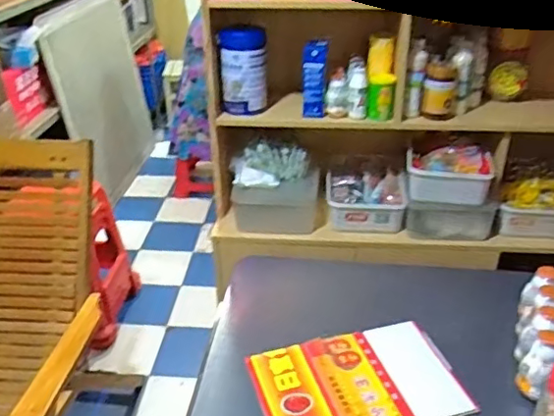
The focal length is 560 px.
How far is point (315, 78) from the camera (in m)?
1.543
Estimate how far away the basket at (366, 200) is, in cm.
172.9
